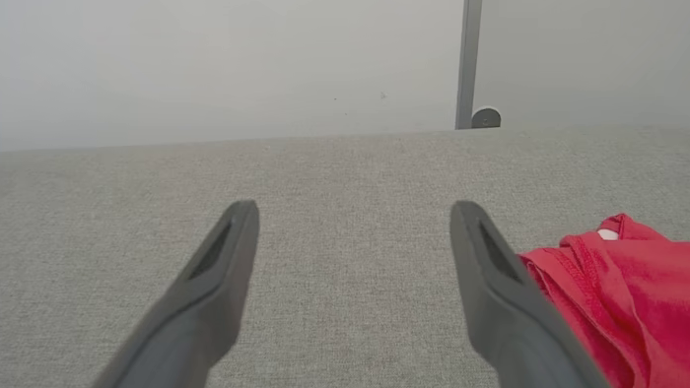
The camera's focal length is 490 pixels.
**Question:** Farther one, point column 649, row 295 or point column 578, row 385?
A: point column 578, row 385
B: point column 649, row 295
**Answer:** B

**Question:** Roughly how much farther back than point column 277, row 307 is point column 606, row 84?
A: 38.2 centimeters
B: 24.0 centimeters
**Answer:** A

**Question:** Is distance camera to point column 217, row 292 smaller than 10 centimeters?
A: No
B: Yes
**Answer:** B

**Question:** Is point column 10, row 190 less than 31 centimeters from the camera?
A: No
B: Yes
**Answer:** A

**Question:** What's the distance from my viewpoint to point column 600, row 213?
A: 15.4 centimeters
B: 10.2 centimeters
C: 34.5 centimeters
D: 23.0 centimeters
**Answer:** C

